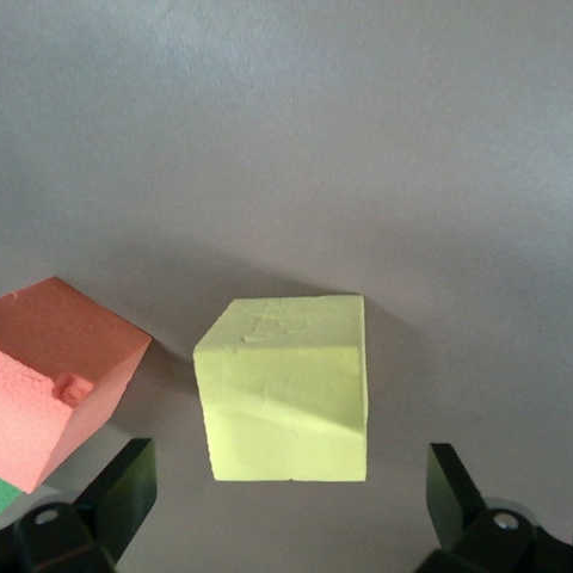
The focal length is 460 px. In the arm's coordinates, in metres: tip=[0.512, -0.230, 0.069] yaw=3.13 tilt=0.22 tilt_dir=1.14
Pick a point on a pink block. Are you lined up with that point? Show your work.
Pink block: pixel (37, 363)
Going straight down, the gripper lands at: (298, 441)
Offset right in the picture ≈ -0.103 m
Offset up in the picture ≈ 0.029 m
Picture right, in the arm's axes = (cos(yaw), sin(yaw)) = (cos(3.13), sin(3.13)) = (-1.000, 0.012)
Picture up, in the arm's axes = (-sin(yaw), cos(yaw)) = (-0.012, -1.000)
Move = offset right · picture right + offset up · picture up = -0.103 · (-1.000, 0.012) + 0.029 · (-0.012, -1.000) = (0.103, -0.030) m
New position = tip + move = (0.512, -0.230) + (0.103, -0.030) = (0.615, -0.260) m
Length of the move = √(0.103² + (-0.030)²) = 0.107 m
Lined up (within 0.02 m)? 0.107 ≥ 0.02, so no
